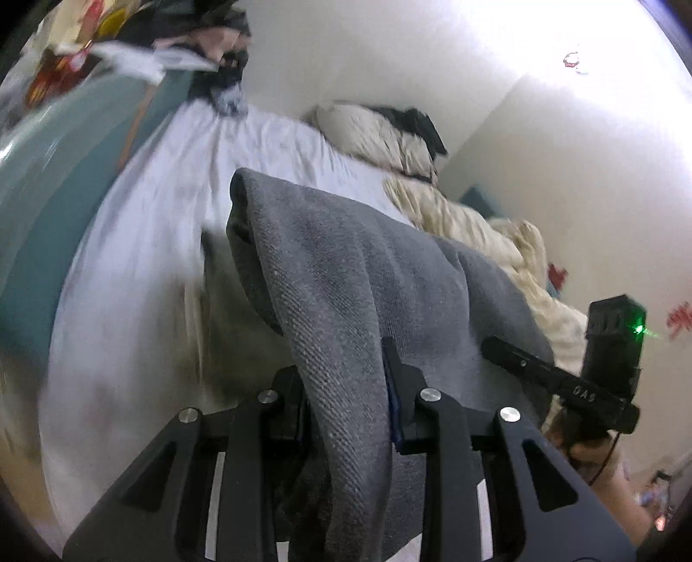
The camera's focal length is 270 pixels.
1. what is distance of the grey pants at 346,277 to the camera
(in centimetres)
11.8
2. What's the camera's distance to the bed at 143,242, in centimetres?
30.4
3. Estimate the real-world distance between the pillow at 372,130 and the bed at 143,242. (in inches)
42.1
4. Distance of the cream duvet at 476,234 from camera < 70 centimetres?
No.
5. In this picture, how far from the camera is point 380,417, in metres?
0.077
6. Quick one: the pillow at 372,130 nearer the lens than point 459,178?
Yes.
